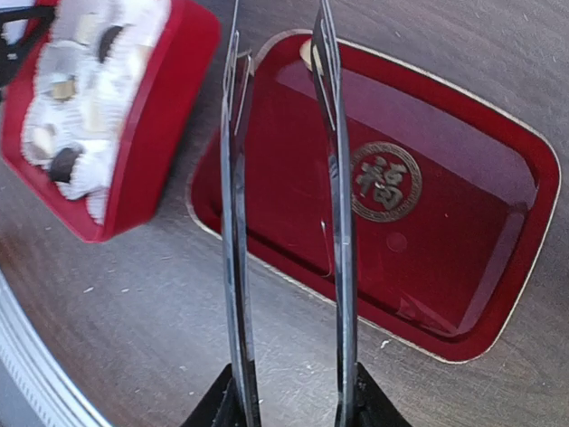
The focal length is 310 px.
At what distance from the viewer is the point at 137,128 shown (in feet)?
0.553

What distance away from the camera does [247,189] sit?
0.732 ft

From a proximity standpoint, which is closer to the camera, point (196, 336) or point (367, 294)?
point (367, 294)

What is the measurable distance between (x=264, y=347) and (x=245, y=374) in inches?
5.89

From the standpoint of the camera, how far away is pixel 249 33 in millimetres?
241

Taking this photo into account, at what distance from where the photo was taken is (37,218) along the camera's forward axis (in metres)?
0.291

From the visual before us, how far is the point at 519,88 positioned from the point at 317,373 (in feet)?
0.888

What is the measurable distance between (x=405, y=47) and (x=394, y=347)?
0.742ft

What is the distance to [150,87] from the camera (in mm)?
159

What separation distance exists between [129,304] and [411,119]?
27.6 centimetres

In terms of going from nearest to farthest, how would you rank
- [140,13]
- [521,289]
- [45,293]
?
[521,289] → [140,13] → [45,293]

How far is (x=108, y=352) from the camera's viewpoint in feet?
0.805

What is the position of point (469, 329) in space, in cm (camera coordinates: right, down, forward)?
(12.7, 8.0, 17.4)

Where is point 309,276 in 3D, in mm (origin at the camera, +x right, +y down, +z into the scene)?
(17, 42, 203)

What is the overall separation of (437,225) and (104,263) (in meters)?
0.284

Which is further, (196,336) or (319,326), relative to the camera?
(196,336)

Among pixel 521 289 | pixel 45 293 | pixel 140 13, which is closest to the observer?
pixel 521 289

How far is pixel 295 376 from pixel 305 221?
11.4 centimetres

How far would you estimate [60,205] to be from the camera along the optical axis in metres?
0.209

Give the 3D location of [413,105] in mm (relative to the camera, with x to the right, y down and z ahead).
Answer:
(94, -78, 200)

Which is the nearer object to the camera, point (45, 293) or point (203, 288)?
point (203, 288)

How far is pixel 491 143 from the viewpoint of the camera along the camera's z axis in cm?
18.3

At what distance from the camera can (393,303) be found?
0.624 feet
